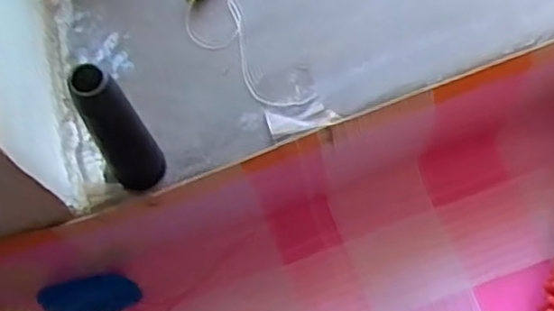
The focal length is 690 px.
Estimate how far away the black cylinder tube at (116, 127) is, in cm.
43.3
